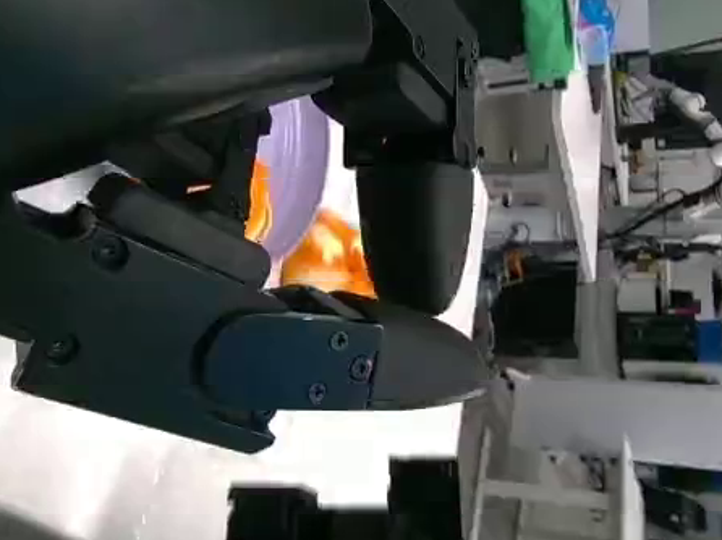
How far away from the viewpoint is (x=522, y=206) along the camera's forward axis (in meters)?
2.575

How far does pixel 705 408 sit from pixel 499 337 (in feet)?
2.732

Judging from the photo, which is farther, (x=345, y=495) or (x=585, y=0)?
(x=585, y=0)

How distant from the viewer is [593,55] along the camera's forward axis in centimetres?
130.6

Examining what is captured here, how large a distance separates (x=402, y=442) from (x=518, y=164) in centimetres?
87.0

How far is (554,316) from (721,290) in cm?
256.6

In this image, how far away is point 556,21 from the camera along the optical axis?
36.43 inches

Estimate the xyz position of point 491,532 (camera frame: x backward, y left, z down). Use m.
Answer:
(-2.685, -0.542, 1.093)

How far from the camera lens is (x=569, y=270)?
8.567 feet

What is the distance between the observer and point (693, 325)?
4386 mm

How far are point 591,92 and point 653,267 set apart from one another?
3.510 meters

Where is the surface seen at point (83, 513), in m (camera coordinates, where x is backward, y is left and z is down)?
(-0.289, 0.122, 0.107)

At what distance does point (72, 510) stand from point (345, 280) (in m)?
0.213

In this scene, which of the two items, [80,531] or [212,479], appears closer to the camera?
[80,531]

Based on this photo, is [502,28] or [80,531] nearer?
[80,531]

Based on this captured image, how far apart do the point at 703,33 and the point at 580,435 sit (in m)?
1.887

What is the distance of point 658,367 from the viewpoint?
175.02 inches

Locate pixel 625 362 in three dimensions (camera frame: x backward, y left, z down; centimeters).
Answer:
(-455.4, -190.2, 67.0)

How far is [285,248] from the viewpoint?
1.275 feet

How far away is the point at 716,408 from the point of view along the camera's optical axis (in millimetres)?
2441

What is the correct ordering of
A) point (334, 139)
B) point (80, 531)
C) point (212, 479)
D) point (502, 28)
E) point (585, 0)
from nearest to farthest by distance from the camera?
1. point (80, 531)
2. point (212, 479)
3. point (334, 139)
4. point (502, 28)
5. point (585, 0)

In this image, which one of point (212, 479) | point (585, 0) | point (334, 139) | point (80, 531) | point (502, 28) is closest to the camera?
point (80, 531)

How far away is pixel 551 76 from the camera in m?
0.984
